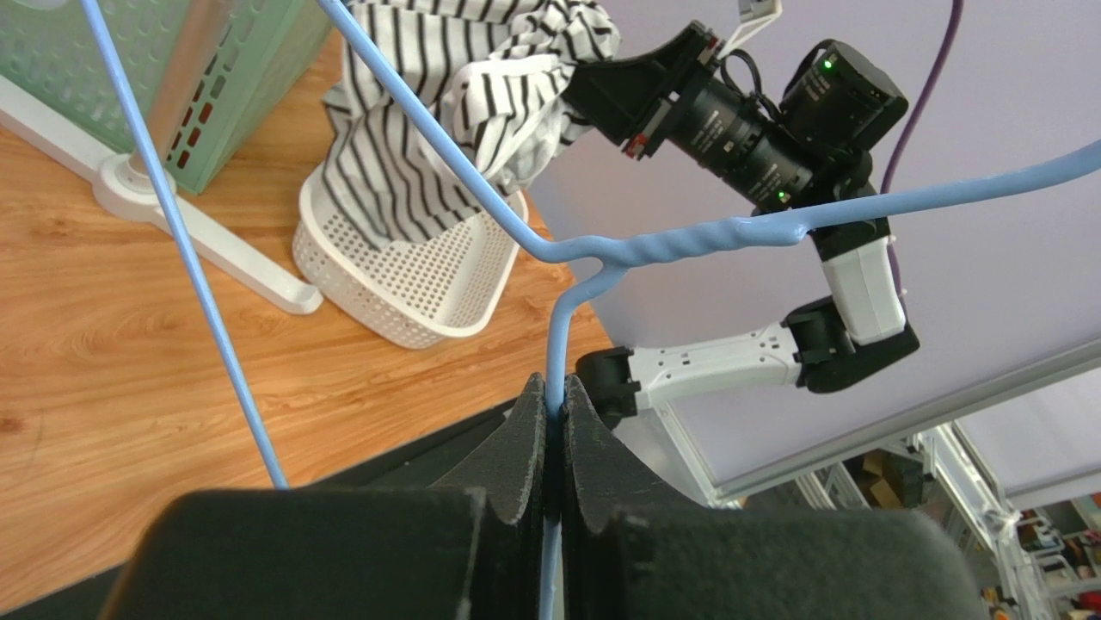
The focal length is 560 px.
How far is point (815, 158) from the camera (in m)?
0.408
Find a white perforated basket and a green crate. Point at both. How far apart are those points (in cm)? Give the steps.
White perforated basket: at (418, 289), depth ≈ 70.3 cm
Green crate: at (269, 48), depth ≈ 44.6 cm
Gap across the image ≈ 19.1 cm
Depth gap = 70.3 − 44.6 = 25.7 cm
Distance = √(gap across the image² + depth gap²) = √(19.1² + 25.7²) = 32.0 cm
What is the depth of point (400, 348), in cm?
64.3
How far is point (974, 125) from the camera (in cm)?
68.6
